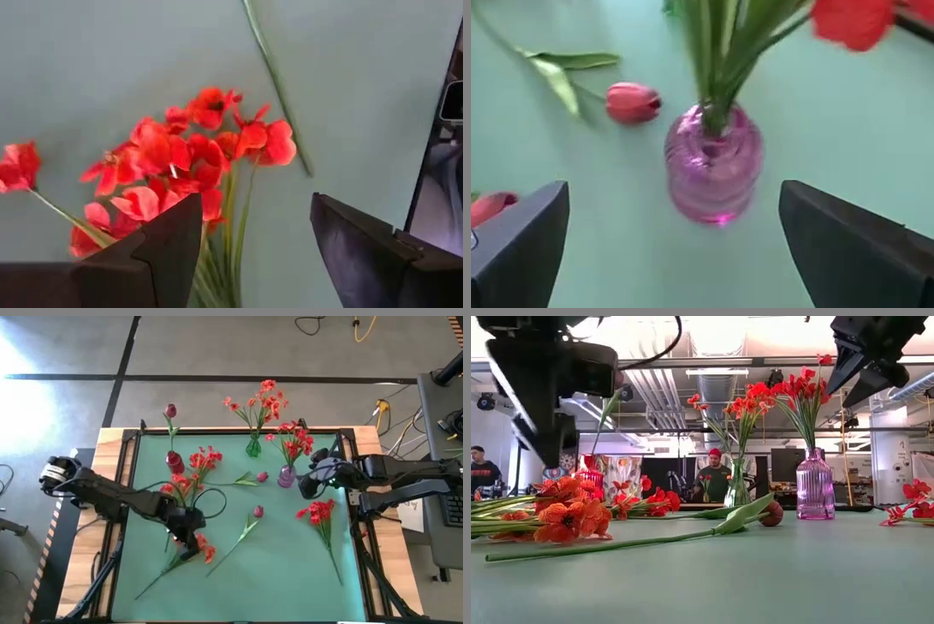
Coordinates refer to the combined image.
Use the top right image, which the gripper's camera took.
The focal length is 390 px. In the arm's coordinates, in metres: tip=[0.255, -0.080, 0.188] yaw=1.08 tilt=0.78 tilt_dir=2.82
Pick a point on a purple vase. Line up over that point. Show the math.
Purple vase: at (712, 166)
Spot straight below the gripper: (706, 266)
Error right in the picture ~ 0.008 m
Error up in the picture ~ 0.044 m
Picture right, in the arm's axes = (cos(yaw), sin(yaw)) = (cos(1.08), sin(1.08)) = (0.471, 0.882)
Picture up, in the arm's axes = (-sin(yaw), cos(yaw)) = (-0.882, 0.471)
Move = error right * picture right + error up * picture up = 0.008 * (0.471, 0.882) + 0.044 * (-0.882, 0.471) = (-0.035, 0.028) m
Goal = tip + move = (0.255, -0.080) + (-0.035, 0.028) = (0.220, -0.052) m
Distance to move = sqrt((-0.035)**2 + 0.028**2) = 0.045 m
Lined up before the move (within 0.02 m)? 0.045 >= 0.02, so no
